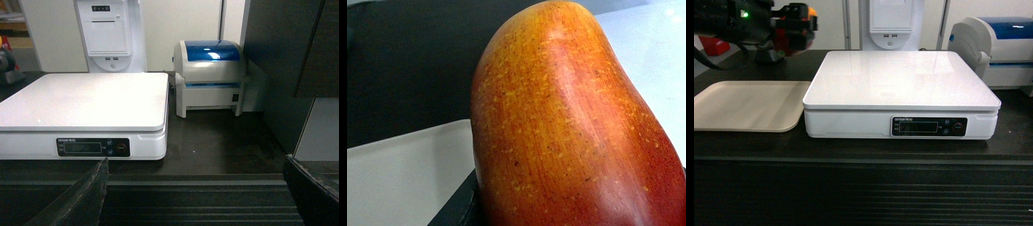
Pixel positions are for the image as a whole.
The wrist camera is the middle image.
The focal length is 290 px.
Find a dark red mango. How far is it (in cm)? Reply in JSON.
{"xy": [573, 155], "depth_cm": 6.6}
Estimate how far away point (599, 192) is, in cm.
6.4
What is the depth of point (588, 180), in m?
0.064
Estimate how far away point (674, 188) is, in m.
0.073
